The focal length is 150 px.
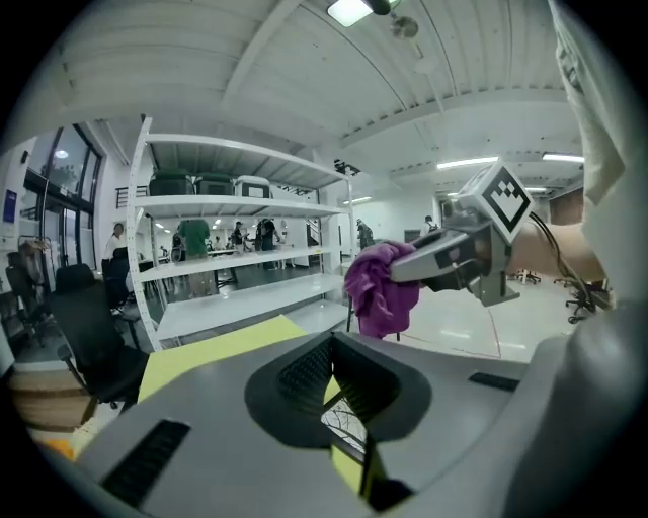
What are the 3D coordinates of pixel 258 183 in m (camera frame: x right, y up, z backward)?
(-0.579, 0.634, -1.153)

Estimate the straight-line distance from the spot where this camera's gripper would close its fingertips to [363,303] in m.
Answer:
0.091

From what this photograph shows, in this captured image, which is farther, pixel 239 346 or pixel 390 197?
pixel 390 197

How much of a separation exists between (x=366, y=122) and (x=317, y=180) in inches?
53.81

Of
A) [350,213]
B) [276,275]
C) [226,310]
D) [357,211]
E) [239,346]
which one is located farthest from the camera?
[357,211]

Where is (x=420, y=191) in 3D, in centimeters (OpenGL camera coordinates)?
(291.9, 209.3, -412.2)

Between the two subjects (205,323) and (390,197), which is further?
(390,197)

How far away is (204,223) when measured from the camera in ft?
7.256

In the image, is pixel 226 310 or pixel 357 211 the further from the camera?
pixel 357 211

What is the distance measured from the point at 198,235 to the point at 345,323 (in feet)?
8.954

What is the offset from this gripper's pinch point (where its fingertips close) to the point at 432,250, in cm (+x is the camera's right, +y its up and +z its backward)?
(10.8, 6.2, -3.9)

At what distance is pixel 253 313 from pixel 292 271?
336.5 cm

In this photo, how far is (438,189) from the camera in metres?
4.233

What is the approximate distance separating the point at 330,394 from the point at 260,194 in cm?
134.7

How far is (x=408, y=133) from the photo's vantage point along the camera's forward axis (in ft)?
6.614

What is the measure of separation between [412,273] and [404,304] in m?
0.048

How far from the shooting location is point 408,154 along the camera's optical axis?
273.1 cm

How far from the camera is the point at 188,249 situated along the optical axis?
6.741 feet

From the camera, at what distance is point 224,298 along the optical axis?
125.6 cm

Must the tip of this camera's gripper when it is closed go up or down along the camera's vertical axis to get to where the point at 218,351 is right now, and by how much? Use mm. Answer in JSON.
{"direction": "down", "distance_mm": 285}

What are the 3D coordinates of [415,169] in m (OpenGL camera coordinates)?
(2.246, 2.270, -3.246)

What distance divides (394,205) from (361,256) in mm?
5307

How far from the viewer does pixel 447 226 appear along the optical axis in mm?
183

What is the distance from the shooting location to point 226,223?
240.28 inches

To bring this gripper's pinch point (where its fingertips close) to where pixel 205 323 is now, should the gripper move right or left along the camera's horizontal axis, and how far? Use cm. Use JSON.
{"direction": "left", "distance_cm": 82.7}

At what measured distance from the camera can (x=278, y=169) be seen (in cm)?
137.7

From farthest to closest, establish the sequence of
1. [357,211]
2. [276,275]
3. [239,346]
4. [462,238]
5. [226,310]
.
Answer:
[357,211]
[276,275]
[226,310]
[239,346]
[462,238]
